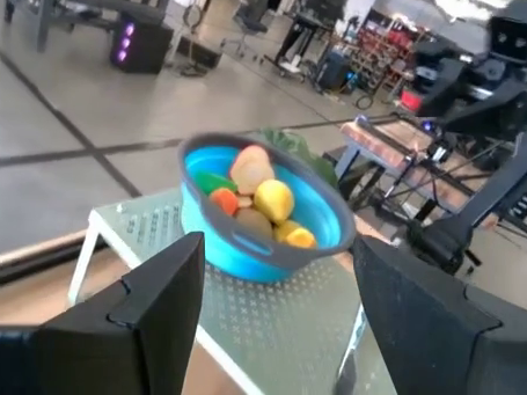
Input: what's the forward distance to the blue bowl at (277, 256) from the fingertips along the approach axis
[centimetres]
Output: 15.8 centimeters
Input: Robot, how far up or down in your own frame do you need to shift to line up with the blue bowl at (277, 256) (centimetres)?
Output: 9.2 centimeters down
